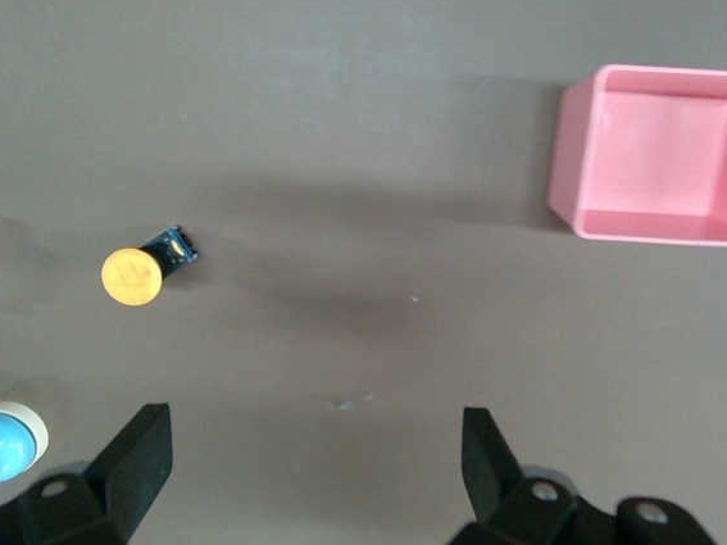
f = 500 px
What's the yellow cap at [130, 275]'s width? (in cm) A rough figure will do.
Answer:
4 centimetres.
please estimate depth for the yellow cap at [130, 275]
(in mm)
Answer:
321 millimetres.
